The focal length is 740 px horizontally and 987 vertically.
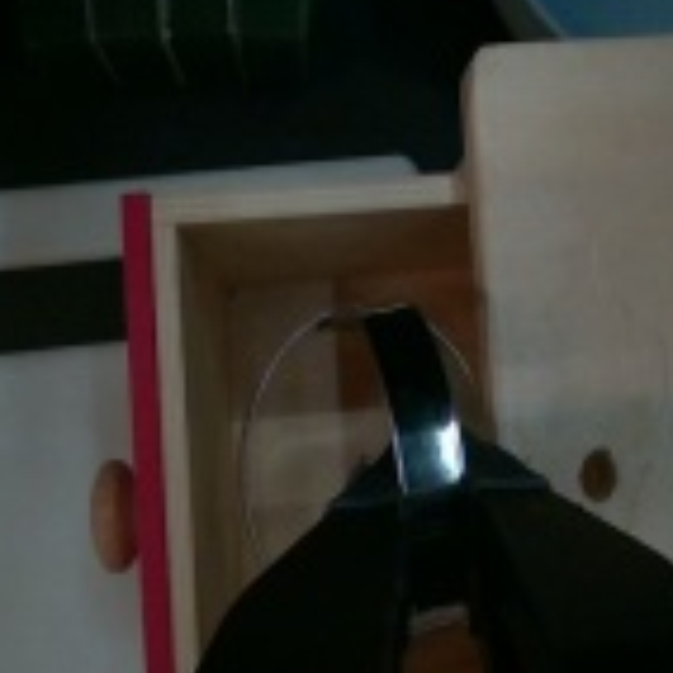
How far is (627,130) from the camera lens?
168mm

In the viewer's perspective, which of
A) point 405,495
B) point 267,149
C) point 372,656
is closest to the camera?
point 372,656

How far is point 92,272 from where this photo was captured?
269mm

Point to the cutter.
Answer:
(319,395)

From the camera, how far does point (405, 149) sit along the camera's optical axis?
0.911 feet

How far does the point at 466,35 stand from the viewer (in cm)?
28.3

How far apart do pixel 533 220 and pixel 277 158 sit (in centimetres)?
13.2

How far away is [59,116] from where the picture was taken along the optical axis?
0.277m

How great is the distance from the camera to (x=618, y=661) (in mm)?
70

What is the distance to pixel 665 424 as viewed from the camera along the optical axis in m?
0.163

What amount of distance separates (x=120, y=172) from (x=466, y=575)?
201mm

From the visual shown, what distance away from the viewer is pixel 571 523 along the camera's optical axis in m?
0.097

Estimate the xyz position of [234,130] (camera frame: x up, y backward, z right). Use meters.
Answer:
(0.056, -0.277, -0.037)

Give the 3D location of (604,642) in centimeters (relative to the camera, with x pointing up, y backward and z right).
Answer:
(-2.4, -7.3, 2.7)

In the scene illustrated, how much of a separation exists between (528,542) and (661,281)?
9.2 centimetres

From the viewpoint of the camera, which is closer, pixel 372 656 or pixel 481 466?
pixel 372 656

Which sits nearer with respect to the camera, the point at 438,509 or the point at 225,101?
the point at 438,509
